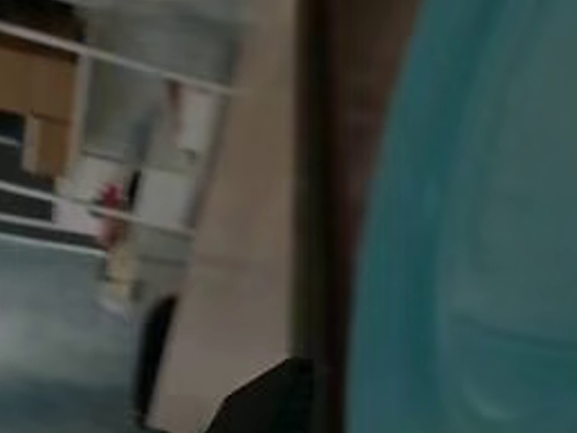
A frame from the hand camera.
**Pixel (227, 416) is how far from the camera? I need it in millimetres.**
90 mm

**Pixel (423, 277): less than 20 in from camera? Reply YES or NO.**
YES

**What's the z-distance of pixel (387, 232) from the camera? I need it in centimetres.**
27.1 cm

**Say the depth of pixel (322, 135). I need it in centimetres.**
47.6 cm

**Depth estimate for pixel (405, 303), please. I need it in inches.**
10.0 in

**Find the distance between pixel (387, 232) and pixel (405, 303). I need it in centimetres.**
2.7 cm

